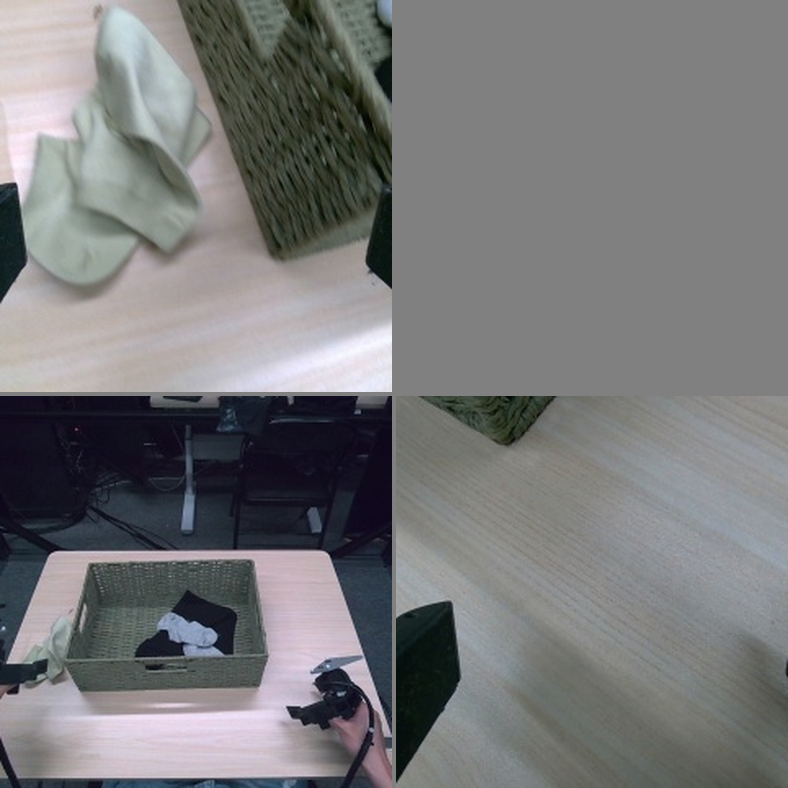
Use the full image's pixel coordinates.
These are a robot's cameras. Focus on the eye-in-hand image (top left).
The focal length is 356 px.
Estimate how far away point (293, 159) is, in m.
0.17
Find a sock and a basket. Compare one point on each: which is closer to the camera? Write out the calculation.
Sock: pixel (128, 178), depth ~ 22.2 cm
Basket: pixel (281, 139), depth ~ 17.9 cm
Comparison: 17.9 < 22.2
Closer: basket
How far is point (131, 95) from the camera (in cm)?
19.9
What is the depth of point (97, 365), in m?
0.19
